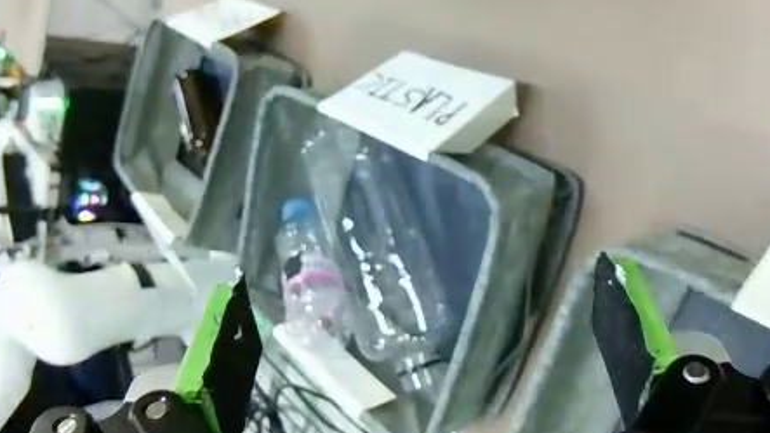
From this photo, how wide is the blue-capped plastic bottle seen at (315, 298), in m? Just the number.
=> 0.048
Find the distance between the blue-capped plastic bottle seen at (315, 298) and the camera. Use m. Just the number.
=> 0.527
